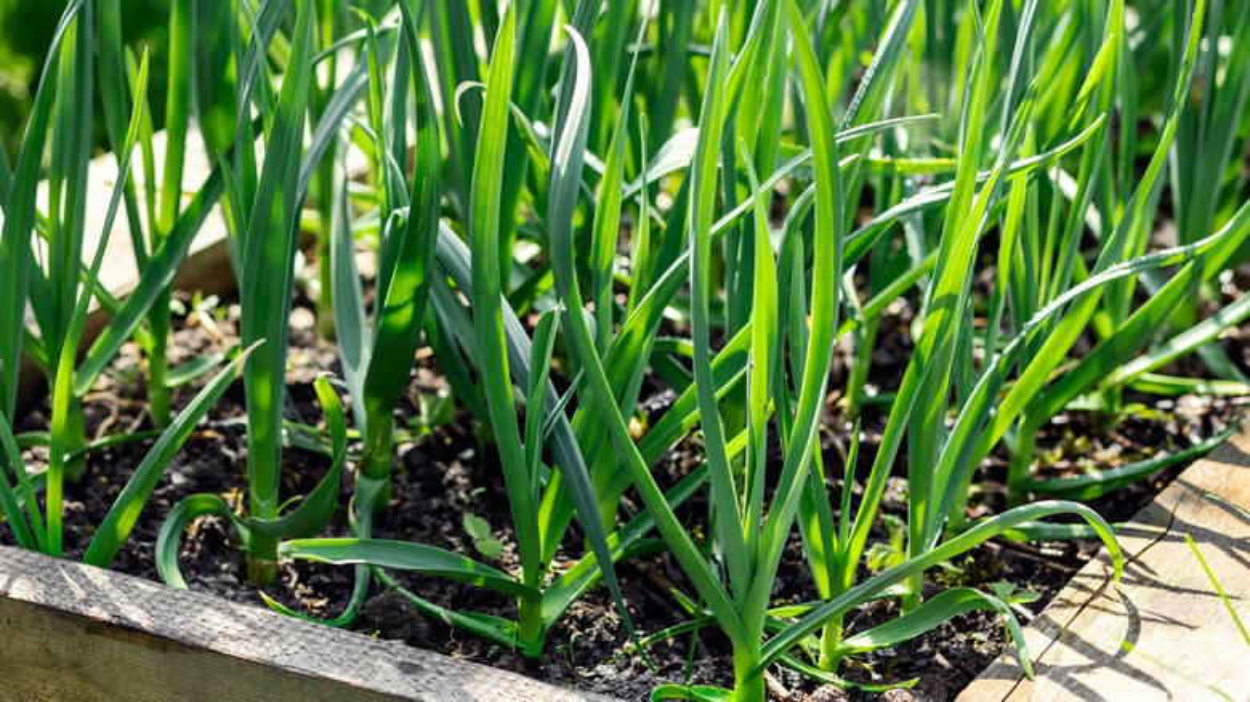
Depth reading at the plant stem at <159, 361>? Roughly is fine. Write numbers in words.
Seven feet.
From this vantage point, how far off is the wooden plank at <120, 247>? Roughly is fine. Write numbers in words.
Seven feet.
